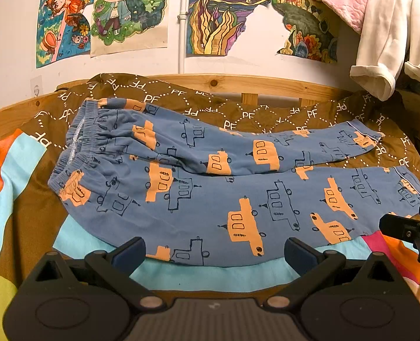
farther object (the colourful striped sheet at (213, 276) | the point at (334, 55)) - The point at (334, 55)
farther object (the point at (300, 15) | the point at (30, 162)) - The point at (300, 15)
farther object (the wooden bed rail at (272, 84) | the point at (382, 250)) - The wooden bed rail at (272, 84)
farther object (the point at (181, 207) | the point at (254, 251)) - The point at (181, 207)
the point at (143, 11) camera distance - 52 cm
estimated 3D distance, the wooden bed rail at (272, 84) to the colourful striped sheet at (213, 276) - 56 cm
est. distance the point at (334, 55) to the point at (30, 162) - 89 cm
